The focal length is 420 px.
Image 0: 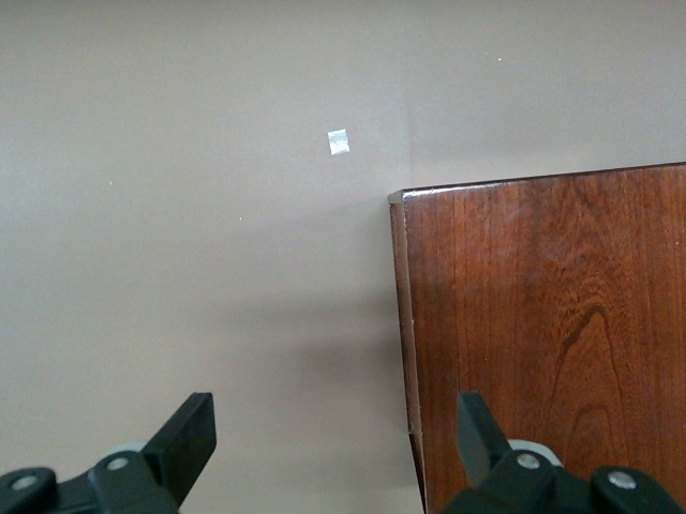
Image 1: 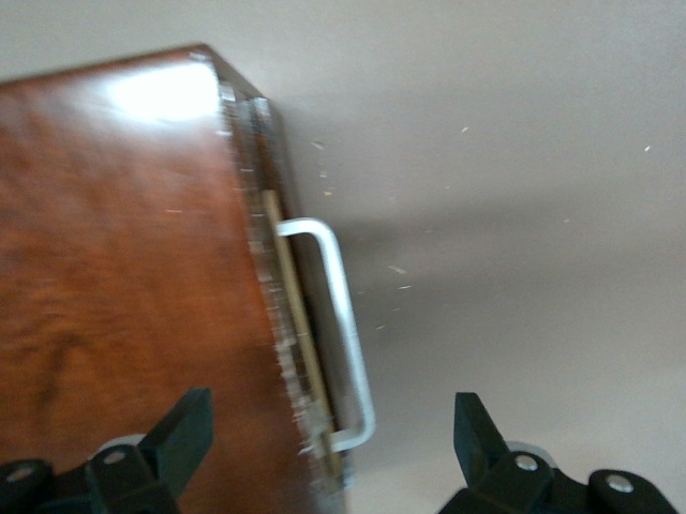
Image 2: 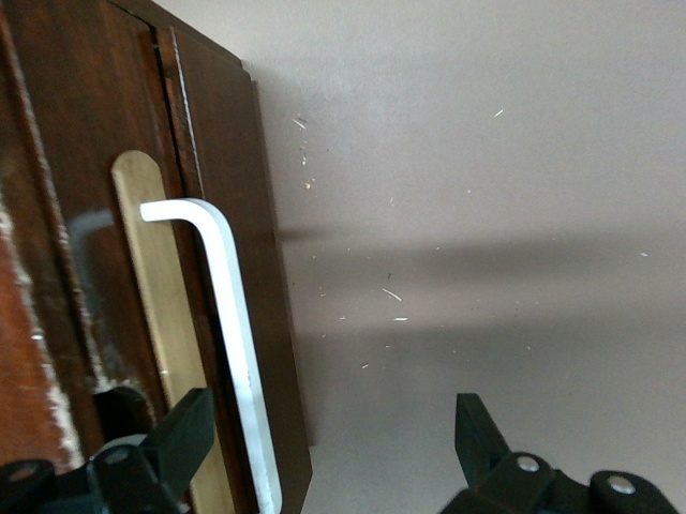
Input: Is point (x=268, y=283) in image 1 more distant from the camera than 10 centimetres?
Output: yes
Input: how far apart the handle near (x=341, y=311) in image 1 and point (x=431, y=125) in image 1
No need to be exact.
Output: It's about 22 centimetres.
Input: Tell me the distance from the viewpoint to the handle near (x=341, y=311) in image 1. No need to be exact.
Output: That's 27 centimetres.
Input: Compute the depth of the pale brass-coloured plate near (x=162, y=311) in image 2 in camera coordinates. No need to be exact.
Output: 17 centimetres or so.
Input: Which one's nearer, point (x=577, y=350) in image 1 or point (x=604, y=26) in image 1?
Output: Point (x=604, y=26) in image 1 is nearer.
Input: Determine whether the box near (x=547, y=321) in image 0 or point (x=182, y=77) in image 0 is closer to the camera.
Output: The box near (x=547, y=321) in image 0, by the look of it.
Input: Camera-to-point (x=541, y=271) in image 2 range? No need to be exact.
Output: I'd estimate 30 centimetres.
